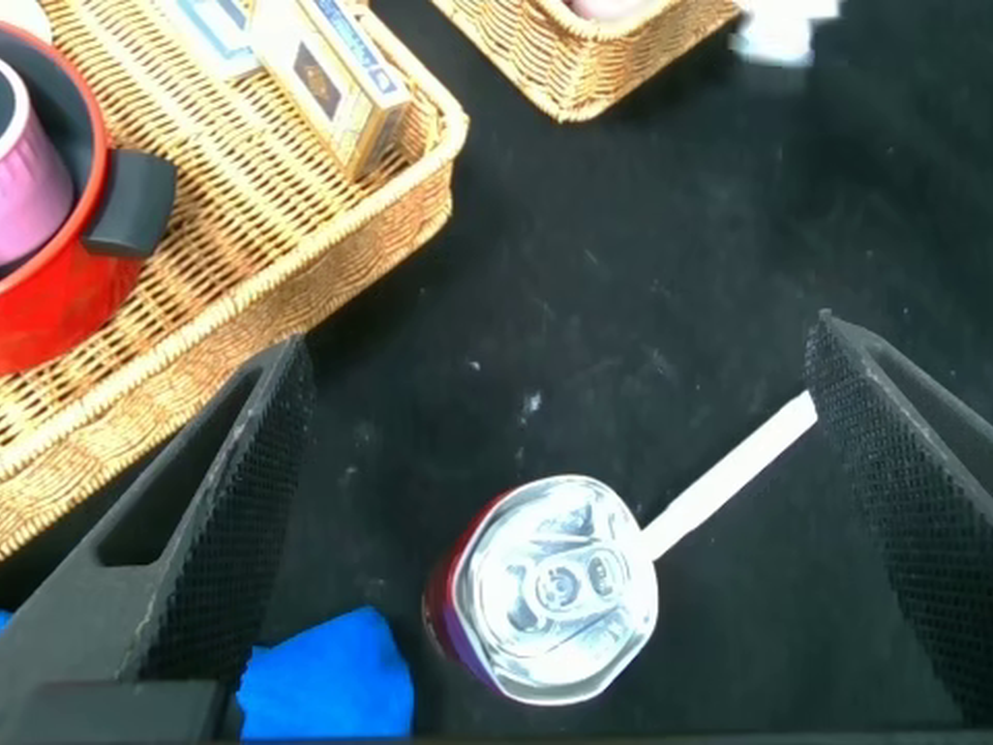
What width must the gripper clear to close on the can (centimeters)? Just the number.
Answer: 5.1
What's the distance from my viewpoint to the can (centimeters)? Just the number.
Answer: 16.4
